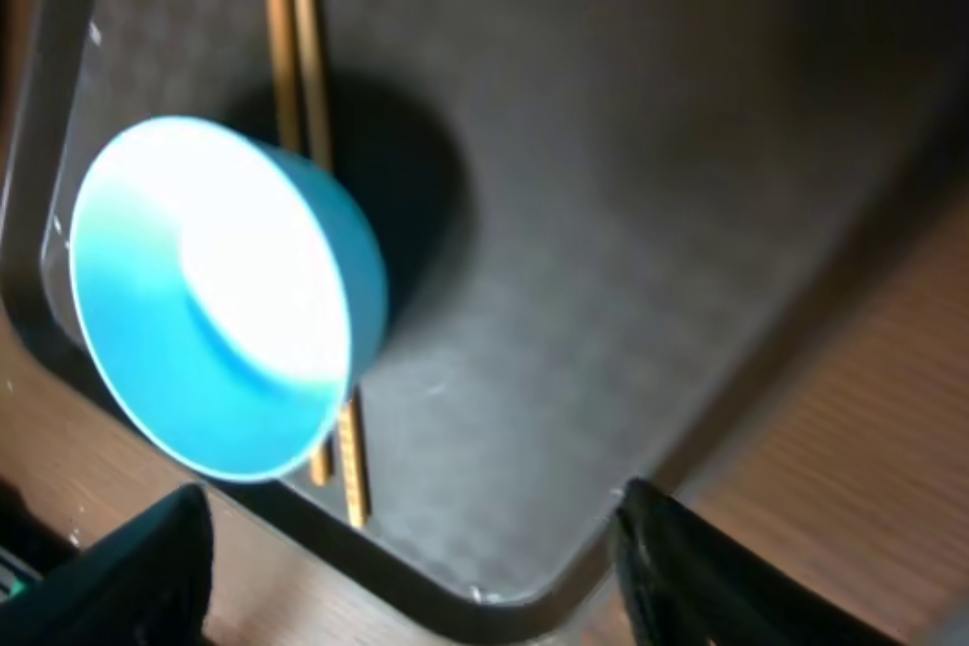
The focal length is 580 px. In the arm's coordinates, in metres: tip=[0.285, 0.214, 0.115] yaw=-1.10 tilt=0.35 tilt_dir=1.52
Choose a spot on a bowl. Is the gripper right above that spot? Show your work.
Bowl: at (223, 295)
Where the gripper would land: (510, 331)
Error right in the picture ≈ -0.117 m
Error up in the picture ≈ 0.007 m
Picture right, in the arm's axes = (cos(yaw), sin(yaw)) = (cos(-1.10), sin(-1.10)) = (0.454, -0.891)
Picture up, in the arm's axes = (-sin(yaw), cos(yaw)) = (0.891, 0.454)
Move = error right · picture right + error up · picture up = -0.117 · (0.454, -0.891) + 0.007 · (0.891, 0.454) = (-0.047, 0.107) m
Goal = tip + move = (0.285, 0.214) + (-0.047, 0.107) = (0.238, 0.321) m
Length of the move = √((-0.047)² + 0.107²) = 0.117 m
Lined up (within 0.02 m)? 0.117 ≥ 0.02, so no
